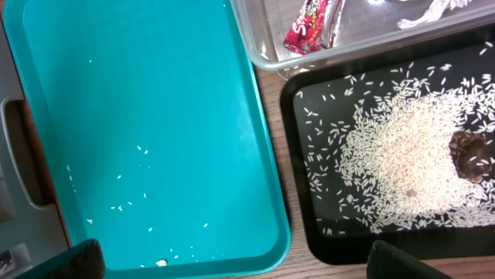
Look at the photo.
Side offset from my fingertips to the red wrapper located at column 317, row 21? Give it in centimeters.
Right 7.7 cm.
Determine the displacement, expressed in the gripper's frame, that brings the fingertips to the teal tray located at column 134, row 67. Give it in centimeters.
Left 12.1 cm; up 2.7 cm; forward 27.3 cm.
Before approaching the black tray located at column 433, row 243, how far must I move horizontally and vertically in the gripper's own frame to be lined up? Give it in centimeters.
Right 19.3 cm; down 11.9 cm.
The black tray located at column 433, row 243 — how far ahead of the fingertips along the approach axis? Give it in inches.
5.4 in.
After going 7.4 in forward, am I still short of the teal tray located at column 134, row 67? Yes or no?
Yes.
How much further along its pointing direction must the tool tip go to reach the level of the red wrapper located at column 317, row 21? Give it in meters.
0.215 m.
